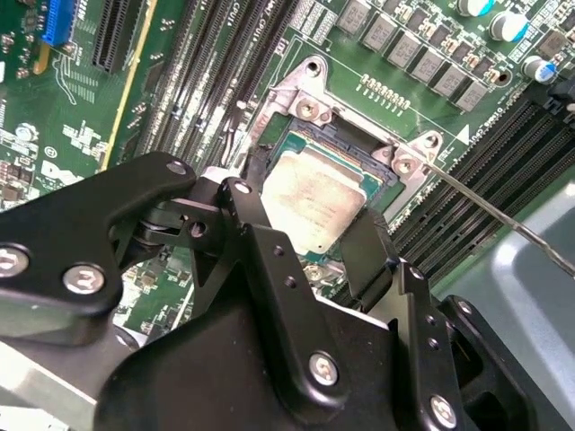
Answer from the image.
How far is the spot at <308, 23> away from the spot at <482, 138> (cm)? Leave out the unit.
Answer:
8.2
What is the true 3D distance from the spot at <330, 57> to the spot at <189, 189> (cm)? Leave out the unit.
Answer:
7.0
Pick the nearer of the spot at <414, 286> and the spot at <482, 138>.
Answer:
spot at <414, 286>
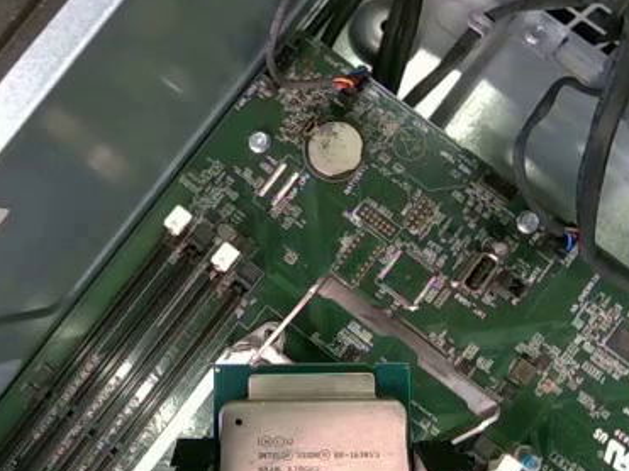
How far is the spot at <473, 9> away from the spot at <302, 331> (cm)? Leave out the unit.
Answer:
14.3
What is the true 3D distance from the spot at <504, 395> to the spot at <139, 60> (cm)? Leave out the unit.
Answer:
17.8
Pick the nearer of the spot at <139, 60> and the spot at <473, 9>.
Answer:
spot at <139, 60>
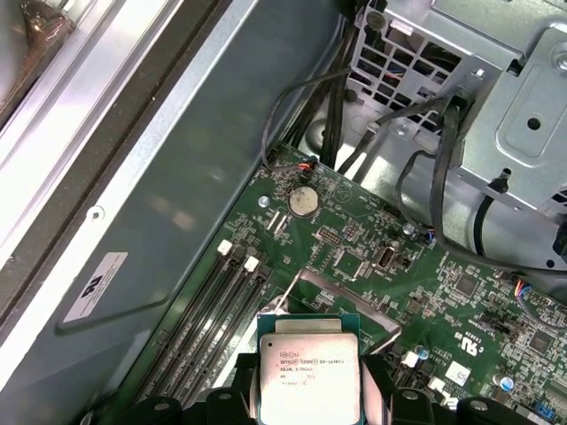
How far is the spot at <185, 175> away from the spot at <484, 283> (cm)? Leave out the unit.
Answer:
20.7
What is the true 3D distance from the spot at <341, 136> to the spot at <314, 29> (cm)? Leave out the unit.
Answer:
8.7
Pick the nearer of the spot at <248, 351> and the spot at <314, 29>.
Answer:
spot at <314, 29>
